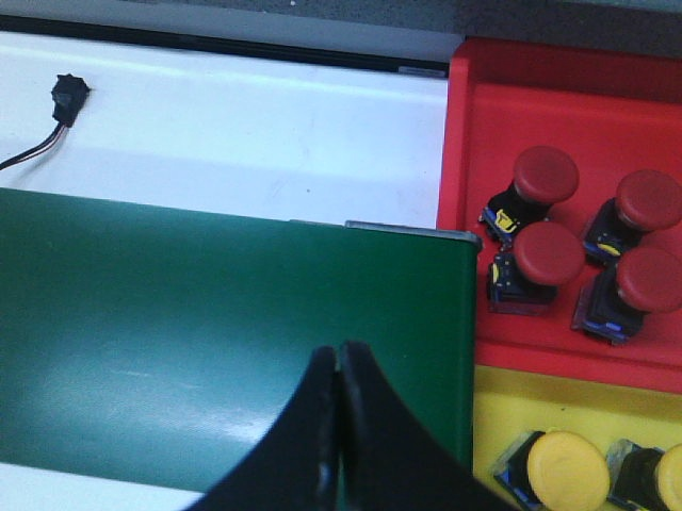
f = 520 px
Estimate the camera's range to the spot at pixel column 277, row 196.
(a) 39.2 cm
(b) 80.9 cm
(a) 39.2 cm
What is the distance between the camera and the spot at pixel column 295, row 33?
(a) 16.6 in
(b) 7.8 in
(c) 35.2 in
(a) 16.6 in
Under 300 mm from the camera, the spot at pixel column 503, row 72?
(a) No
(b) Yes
(a) No
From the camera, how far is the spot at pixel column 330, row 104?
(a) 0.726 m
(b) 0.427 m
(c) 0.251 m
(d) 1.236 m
(b) 0.427 m
